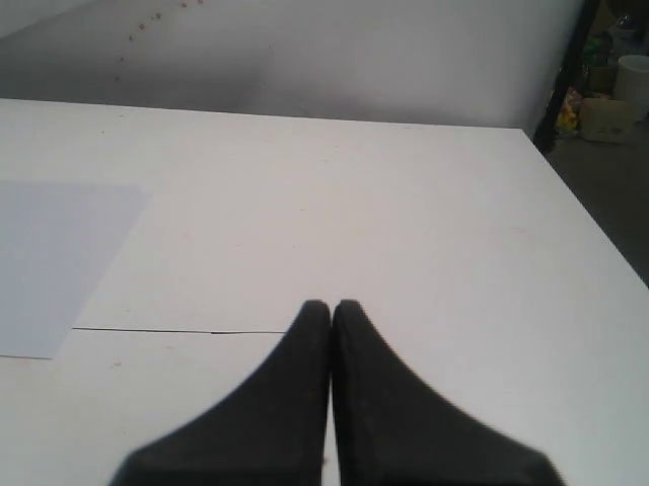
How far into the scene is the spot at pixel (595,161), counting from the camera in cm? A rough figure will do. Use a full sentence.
Along the camera's viewing axis, the spot at pixel (595,161) is 240 centimetres out.

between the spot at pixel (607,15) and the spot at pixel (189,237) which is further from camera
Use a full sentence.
As for the spot at pixel (607,15) and the spot at pixel (189,237), the farther away is the spot at pixel (607,15).

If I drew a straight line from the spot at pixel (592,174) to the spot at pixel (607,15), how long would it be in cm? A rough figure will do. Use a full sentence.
The distance separating the spot at pixel (592,174) and the spot at pixel (607,15) is roughly 175 centimetres.

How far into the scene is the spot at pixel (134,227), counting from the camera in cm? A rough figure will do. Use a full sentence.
The spot at pixel (134,227) appears at a camera distance of 45 centimetres.

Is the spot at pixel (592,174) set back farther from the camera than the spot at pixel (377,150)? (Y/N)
Y.

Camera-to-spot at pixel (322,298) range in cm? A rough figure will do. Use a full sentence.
The picture puts the spot at pixel (322,298) at a depth of 39 centimetres.

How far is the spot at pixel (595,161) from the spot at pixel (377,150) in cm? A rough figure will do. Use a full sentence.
From the spot at pixel (595,161) to the spot at pixel (377,150) it is 217 centimetres.

